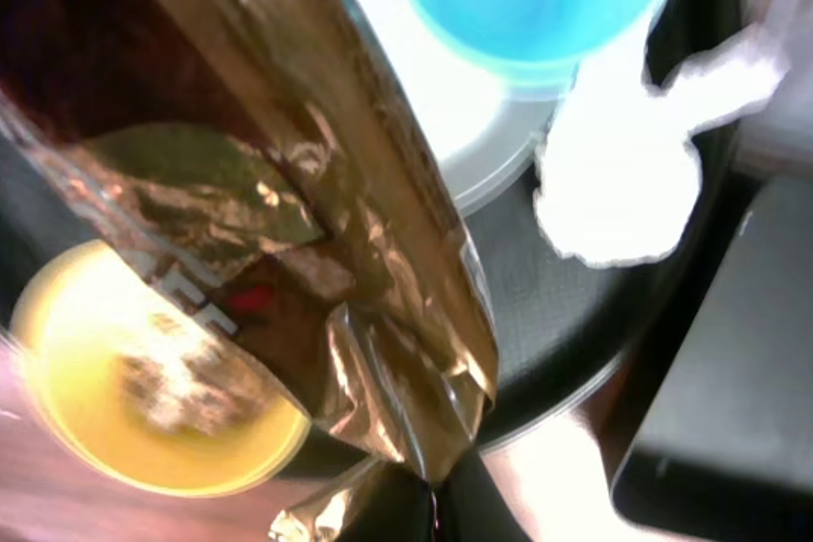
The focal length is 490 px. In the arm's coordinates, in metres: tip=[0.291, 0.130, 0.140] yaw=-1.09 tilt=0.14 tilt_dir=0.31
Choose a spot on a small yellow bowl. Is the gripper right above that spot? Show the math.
Small yellow bowl: pixel (90, 305)
Spot straight below the gripper: (428, 253)
Offset right in the picture ≈ -0.149 m
Offset up in the picture ≈ -0.017 m
Picture right, in the arm's axes = (cos(yaw), sin(yaw)) = (cos(-1.09), sin(-1.09)) = (0.462, -0.887)
Picture up, in the arm's axes = (-sin(yaw), cos(yaw)) = (0.887, 0.462)
Move = offset right · picture right + offset up · picture up = -0.149 · (0.462, -0.887) + (-0.017) · (0.887, 0.462) = (-0.084, 0.124) m
Goal = tip + move = (0.291, 0.130) + (-0.084, 0.124) = (0.207, 0.254) m
Length of the move = √((-0.084)² + 0.124²) = 0.150 m
Lined up (within 0.02 m)? 0.150 ≥ 0.02, so no
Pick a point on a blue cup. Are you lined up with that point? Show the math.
Blue cup: pixel (526, 37)
Spot straight below the gripper: (428, 253)
Offset right in the picture ≈ 0.038 m
Offset up in the picture ≈ 0.093 m
Picture right, in the arm's axes = (cos(yaw), sin(yaw)) = (cos(-1.09), sin(-1.09)) = (0.462, -0.887)
Picture up, in the arm's axes = (-sin(yaw), cos(yaw)) = (0.887, 0.462)
Move = offset right · picture right + offset up · picture up = 0.038 · (0.462, -0.887) + 0.093 · (0.887, 0.462) = (0.100, 0.009) m
Goal = tip + move = (0.291, 0.130) + (0.100, 0.009) = (0.391, 0.139) m
Length of the move = √(0.100² + 0.009²) = 0.100 m
Lined up (within 0.02 m)? 0.100 ≥ 0.02, so no
